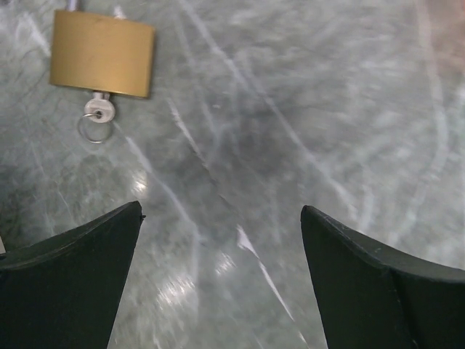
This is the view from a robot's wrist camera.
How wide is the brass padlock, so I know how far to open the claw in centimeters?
6.5 centimeters

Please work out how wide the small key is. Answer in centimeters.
2.1 centimeters

